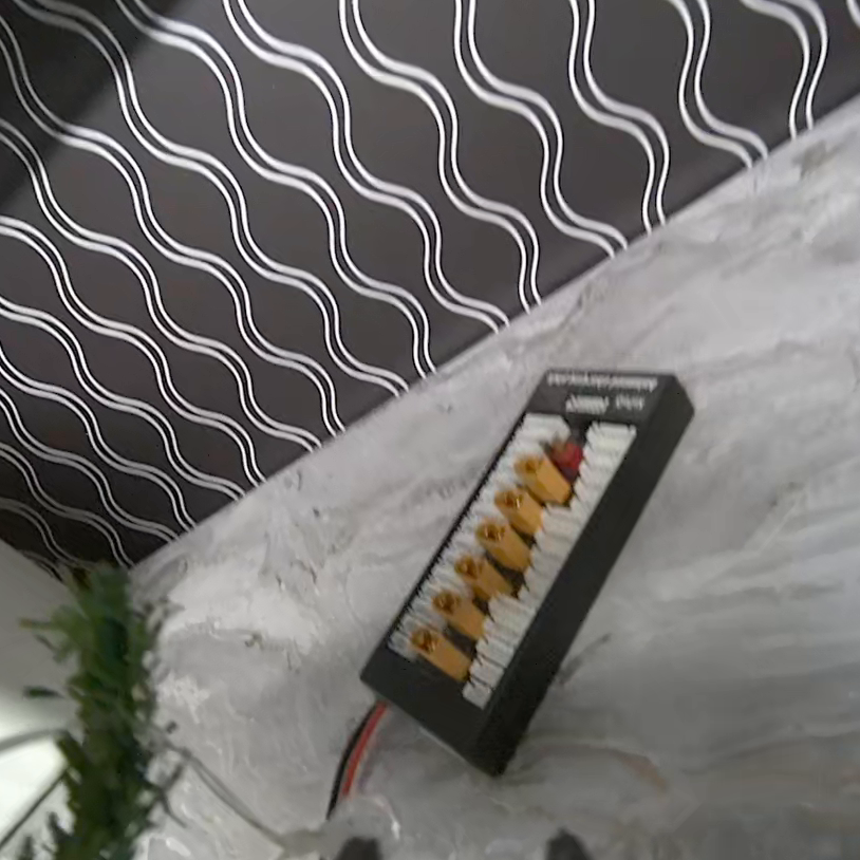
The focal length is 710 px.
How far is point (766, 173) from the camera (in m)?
0.33
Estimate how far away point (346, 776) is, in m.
0.27
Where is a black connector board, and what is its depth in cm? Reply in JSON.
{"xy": [473, 646], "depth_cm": 24.4}
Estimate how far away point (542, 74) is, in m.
0.36
